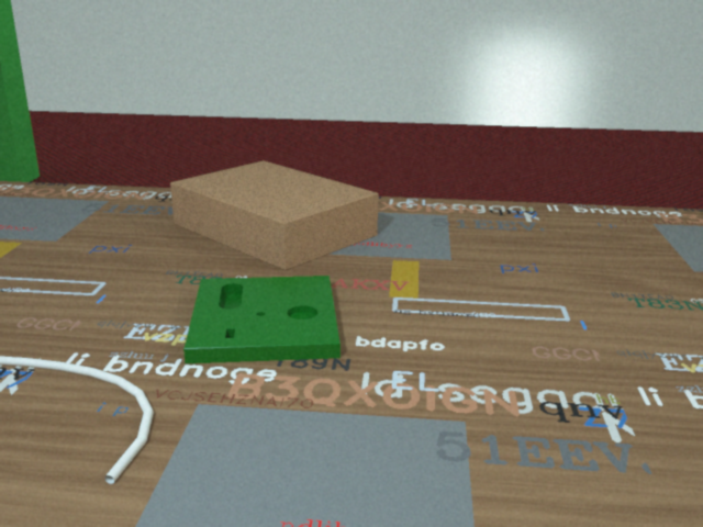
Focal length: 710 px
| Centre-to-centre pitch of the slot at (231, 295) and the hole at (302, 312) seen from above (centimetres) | 5.6 cm |
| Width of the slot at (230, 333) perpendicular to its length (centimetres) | 0.6 cm |
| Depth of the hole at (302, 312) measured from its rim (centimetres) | 0.5 cm |
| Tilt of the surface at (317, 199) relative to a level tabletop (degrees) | 0° |
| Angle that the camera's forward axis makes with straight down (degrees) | 67° |
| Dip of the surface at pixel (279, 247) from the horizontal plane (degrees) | 90° |
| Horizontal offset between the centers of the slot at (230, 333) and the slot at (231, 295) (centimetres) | 5.4 cm |
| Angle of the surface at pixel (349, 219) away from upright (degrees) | 0° |
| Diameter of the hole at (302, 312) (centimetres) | 2.0 cm |
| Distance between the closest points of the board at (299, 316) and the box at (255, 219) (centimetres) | 3.4 cm |
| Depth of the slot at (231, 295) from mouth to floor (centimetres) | 0.8 cm |
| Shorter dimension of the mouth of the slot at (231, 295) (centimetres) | 1.5 cm |
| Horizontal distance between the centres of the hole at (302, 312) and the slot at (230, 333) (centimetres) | 5.1 cm |
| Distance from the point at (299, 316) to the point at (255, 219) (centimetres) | 12.2 cm |
